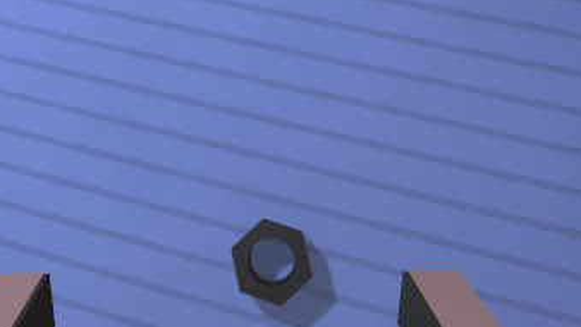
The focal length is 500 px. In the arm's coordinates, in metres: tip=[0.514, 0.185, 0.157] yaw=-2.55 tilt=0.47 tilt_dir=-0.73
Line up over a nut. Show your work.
Nut: at (270, 286)
Going straight down, the gripper lands at: (255, 254)
Offset right in the image ≈ 0.006 m
Offset up in the image ≈ -0.010 m
Image right, in the arm's axes = (cos(yaw), sin(yaw)) = (cos(-2.55), sin(-2.55)) = (-0.830, -0.558)
Image up, in the arm's axes = (-sin(yaw), cos(yaw)) = (0.558, -0.830)
Move = offset right · image right + offset up · image up = 0.006 · (-0.830, -0.558) + (-0.010) · (0.558, -0.830) = (-0.011, 0.005) m
Target = tip + move = (0.514, 0.185) + (-0.011, 0.005) = (0.503, 0.190) m
Length of the move = √((-0.011)² + 0.005²) = 0.012 m
Lined up before moving (within 0.02 m)? 0.012 < 0.02, so yes
